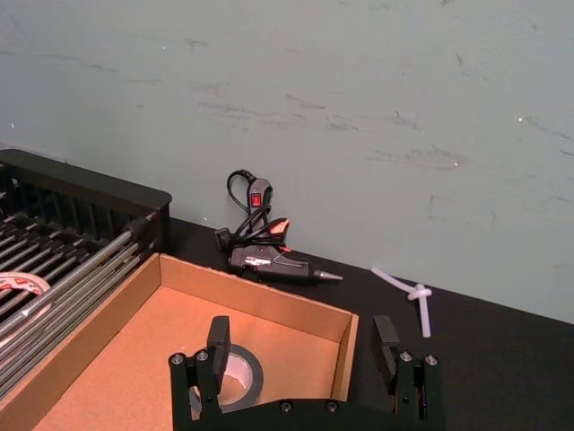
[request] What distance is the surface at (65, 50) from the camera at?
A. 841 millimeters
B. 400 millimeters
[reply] B
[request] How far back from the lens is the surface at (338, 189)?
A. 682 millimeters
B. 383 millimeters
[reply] B
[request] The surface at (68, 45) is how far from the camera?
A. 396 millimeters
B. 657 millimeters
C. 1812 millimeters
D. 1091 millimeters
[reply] A
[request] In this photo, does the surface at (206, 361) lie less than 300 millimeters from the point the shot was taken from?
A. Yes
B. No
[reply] A
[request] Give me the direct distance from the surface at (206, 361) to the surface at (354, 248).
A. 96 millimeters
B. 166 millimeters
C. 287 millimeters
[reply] C
